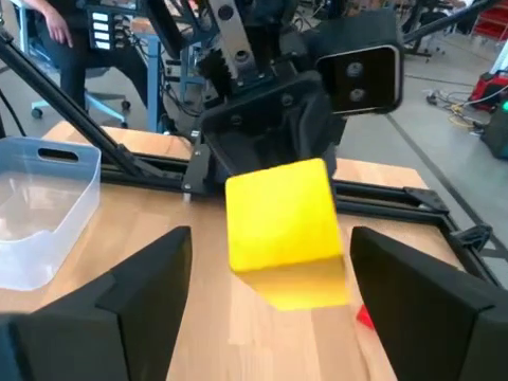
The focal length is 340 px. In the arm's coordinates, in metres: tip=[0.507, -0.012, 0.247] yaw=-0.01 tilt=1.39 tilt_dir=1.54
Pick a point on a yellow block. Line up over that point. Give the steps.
Yellow block: pixel (282, 217)
Spot straight below the gripper: (275, 246)
Error right in the image ≈ -0.001 m
Error up in the image ≈ -0.003 m
Image right, in the arm's axes = (cos(yaw), sin(yaw)) = (cos(-0.01), sin(-0.01)) = (1.000, -0.010)
Image up, in the arm's axes = (-sin(yaw), cos(yaw)) = (0.010, 1.000)
Move = error right · image right + error up · image up = -0.001 · (1.000, -0.010) + (-0.003) · (0.010, 1.000) = (-0.001, -0.003) m
New position = tip + move = (0.507, -0.012) + (-0.001, -0.003) = (0.506, -0.015) m
Distance to move = √((-0.001)² + (-0.003)²) = 0.003 m
Lined up before moving (within 0.02 m)? 0.003 < 0.02, so yes
